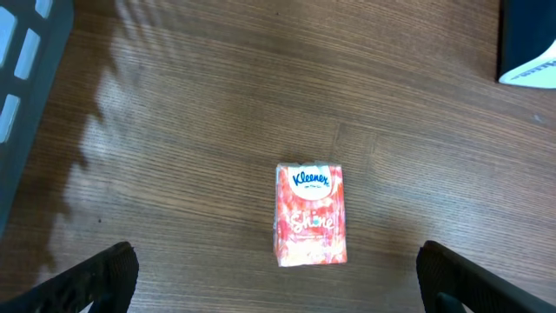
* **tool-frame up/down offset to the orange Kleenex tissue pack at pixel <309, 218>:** down 5.9 cm
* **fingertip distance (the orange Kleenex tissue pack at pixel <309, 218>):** 11.4 cm
